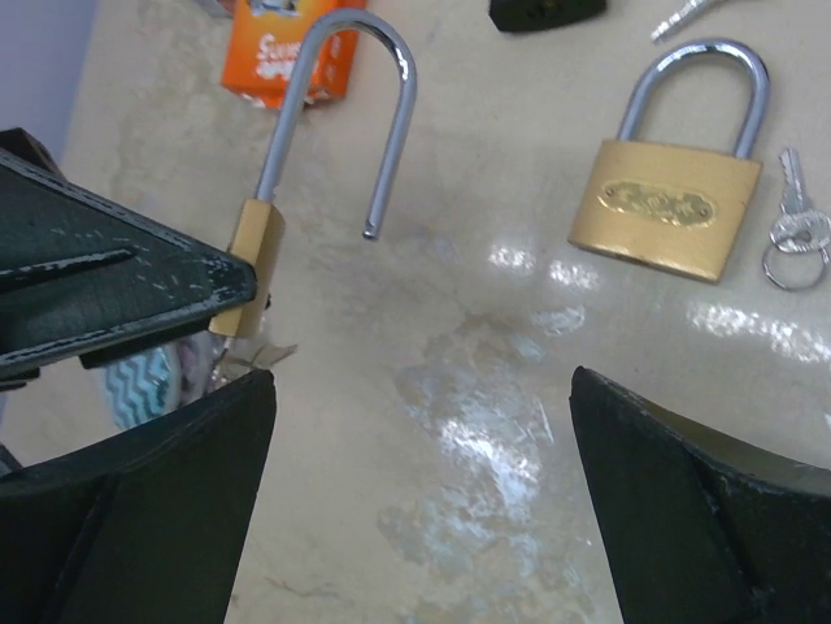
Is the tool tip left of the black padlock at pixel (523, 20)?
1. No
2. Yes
2
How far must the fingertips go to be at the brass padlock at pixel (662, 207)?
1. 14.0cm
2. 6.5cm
1
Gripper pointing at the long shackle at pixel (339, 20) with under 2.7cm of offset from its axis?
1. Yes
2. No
2
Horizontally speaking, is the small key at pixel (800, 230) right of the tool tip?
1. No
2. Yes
2
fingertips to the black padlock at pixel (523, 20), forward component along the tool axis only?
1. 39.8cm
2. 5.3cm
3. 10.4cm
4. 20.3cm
4
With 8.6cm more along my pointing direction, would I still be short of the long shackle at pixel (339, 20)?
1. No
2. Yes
2
